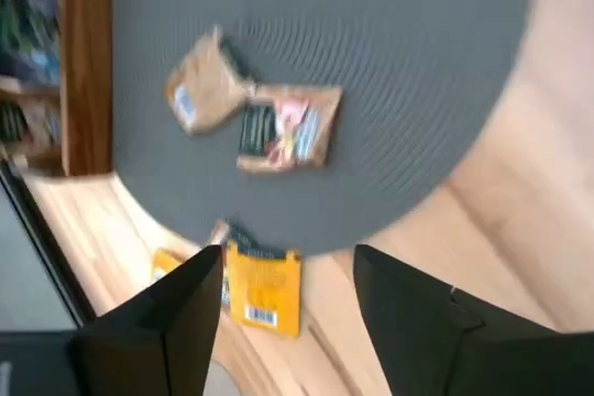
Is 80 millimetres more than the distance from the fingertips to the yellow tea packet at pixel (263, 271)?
no
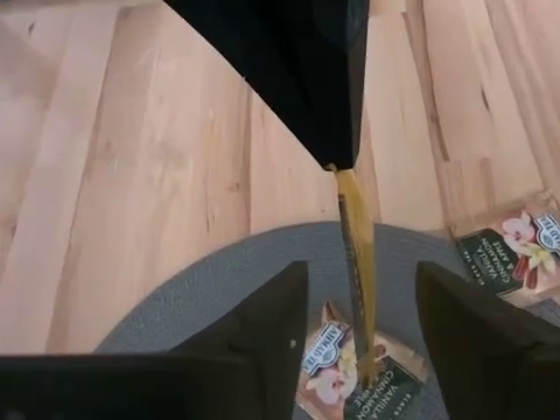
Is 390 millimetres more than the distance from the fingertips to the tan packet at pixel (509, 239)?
yes
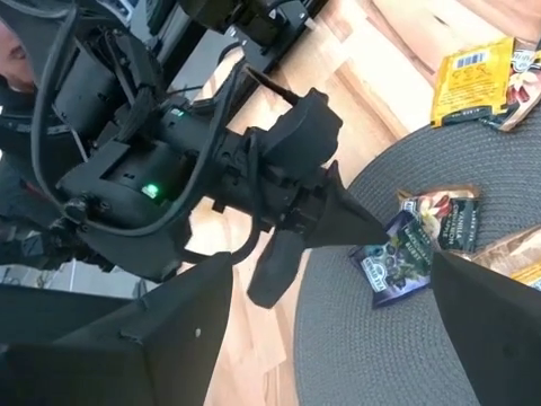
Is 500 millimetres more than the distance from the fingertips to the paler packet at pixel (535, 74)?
yes
